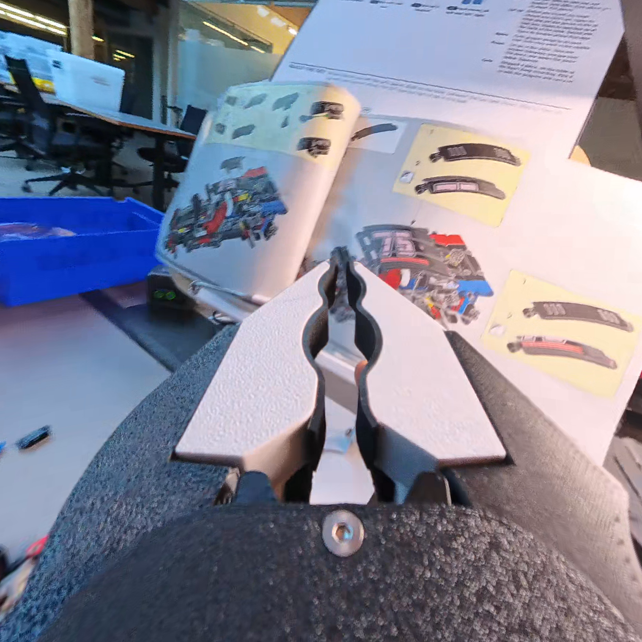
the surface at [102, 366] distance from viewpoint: 45 centimetres.
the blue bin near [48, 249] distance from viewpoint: 51 centimetres.
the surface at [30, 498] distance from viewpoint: 31 centimetres.
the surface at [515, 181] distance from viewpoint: 22 centimetres.
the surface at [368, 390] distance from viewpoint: 8 centimetres.
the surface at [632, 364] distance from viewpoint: 20 centimetres.
